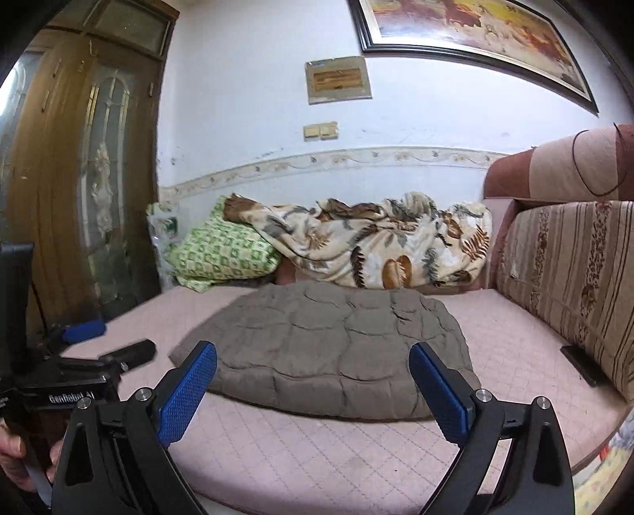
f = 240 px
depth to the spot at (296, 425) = 30.7 centimetres
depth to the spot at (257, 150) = 116.2 centimetres
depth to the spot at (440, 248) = 79.5 centimetres
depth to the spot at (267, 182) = 118.9 centimetres
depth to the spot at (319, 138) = 108.0 centimetres
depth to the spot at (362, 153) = 105.3 centimetres
